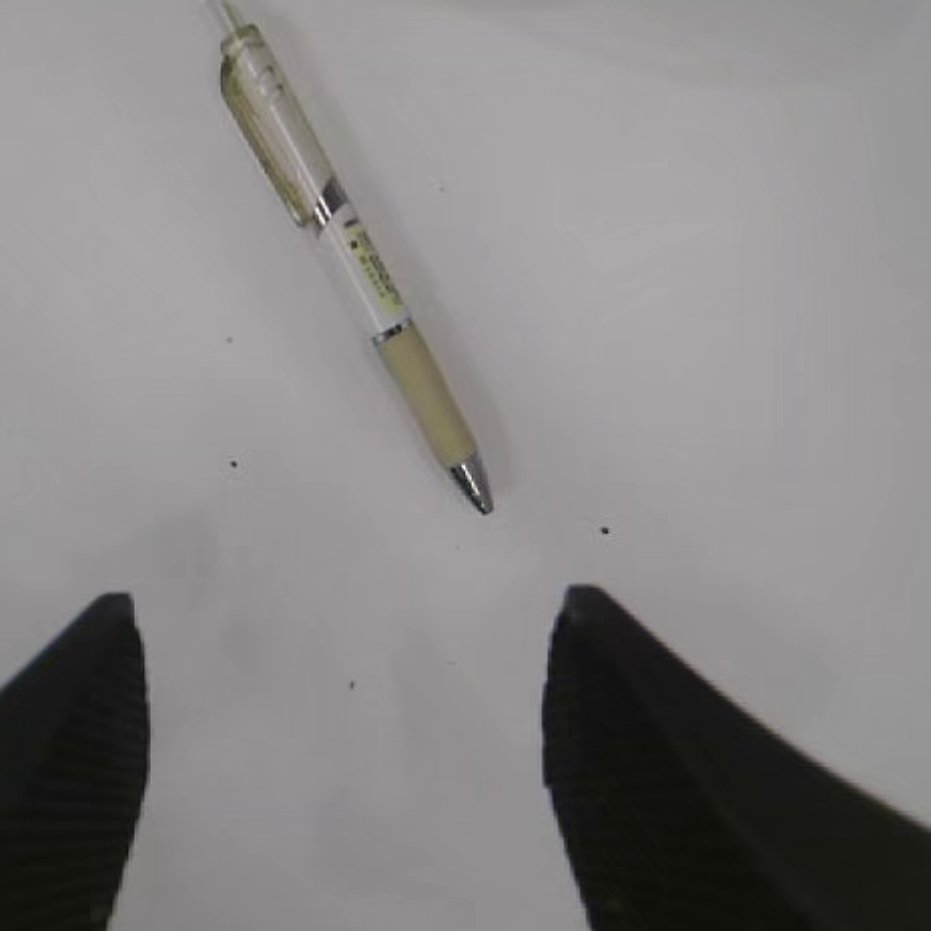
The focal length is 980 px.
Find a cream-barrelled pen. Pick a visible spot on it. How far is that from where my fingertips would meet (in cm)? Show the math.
Where the fingertips would meet: pixel (342, 619), depth ≈ 12.1 cm
Cream-barrelled pen: pixel (263, 107), depth ≈ 24.6 cm
Forward = object depth − fingertip depth = 24.6 − 12.1 = 12.5 cm
Right of the fingertips ≈ -2.1 cm
Down from the fingertips ≈ -10.2 cm
Distance = √(forward² + right² + down²) = √(12.5² + (-2.1)² + (-10.2)²) = 16.3 cm
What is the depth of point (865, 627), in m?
0.27
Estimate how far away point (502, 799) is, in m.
0.27
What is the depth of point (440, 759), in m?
0.27
